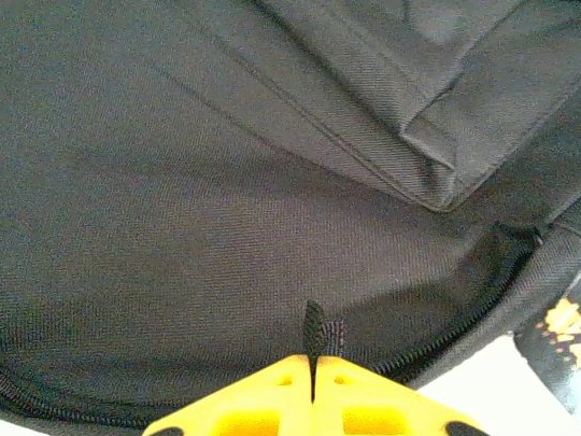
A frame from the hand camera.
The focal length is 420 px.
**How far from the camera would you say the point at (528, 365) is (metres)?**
0.305 metres

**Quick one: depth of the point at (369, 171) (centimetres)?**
20.7 centimetres

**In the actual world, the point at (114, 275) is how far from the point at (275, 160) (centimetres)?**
9.6 centimetres

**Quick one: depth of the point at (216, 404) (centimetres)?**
7.2 centimetres

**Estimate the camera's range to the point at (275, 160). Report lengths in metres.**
0.218 metres

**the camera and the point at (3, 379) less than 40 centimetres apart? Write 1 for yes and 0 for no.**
1

